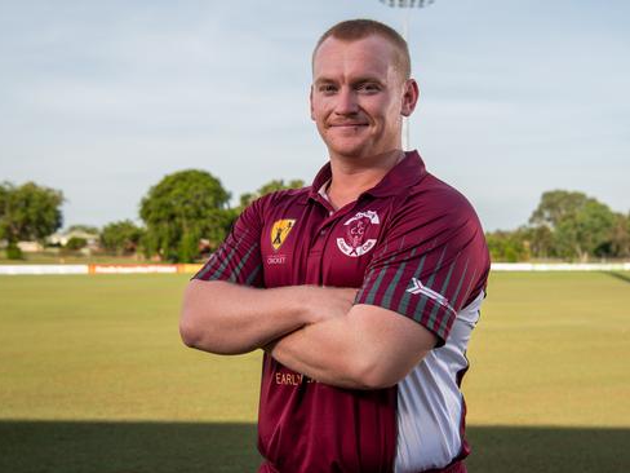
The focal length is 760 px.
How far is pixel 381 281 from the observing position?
2321mm

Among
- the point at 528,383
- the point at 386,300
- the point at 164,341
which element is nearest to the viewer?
the point at 386,300

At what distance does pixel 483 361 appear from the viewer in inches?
536

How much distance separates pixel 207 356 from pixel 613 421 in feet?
25.9

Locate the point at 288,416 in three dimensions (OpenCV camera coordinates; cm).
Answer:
(-8, 57, 241)

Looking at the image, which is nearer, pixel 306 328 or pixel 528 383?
pixel 306 328

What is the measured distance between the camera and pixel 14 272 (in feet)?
207

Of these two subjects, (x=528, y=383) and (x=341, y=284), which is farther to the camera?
(x=528, y=383)

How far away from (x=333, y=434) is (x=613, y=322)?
20096 millimetres

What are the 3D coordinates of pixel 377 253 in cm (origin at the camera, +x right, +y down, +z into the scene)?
(20, 6, 240)

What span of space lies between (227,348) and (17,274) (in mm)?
62833

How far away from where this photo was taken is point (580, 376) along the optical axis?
38.6 feet

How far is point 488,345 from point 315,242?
14.0 meters

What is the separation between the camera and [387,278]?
232 centimetres

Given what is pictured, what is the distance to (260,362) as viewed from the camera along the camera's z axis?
13598 millimetres

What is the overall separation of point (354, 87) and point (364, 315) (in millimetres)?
735

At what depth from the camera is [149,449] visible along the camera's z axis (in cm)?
754

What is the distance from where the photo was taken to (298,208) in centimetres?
266

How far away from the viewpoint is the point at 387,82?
8.06ft

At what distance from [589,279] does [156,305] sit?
31.0 m

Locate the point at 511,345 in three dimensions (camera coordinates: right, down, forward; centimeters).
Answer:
(413, 229, 1583)

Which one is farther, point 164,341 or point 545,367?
point 164,341

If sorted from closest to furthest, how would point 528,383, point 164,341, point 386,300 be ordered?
point 386,300 → point 528,383 → point 164,341
